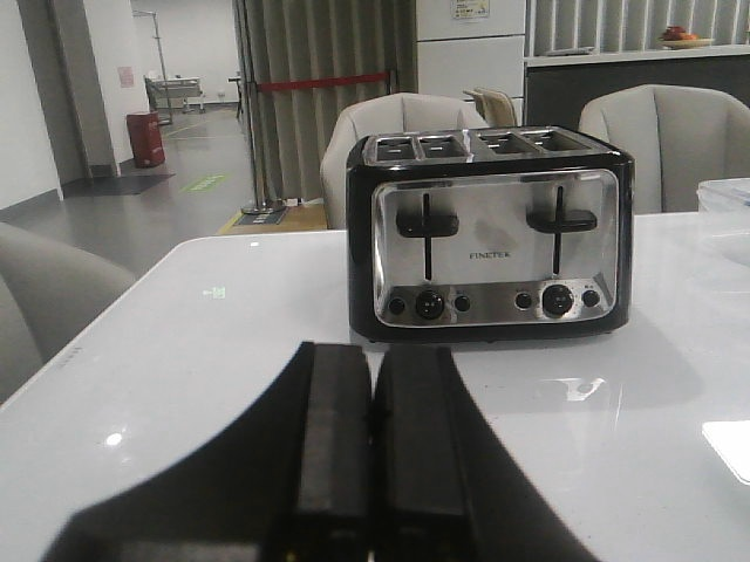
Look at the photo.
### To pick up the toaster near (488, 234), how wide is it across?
24.8cm

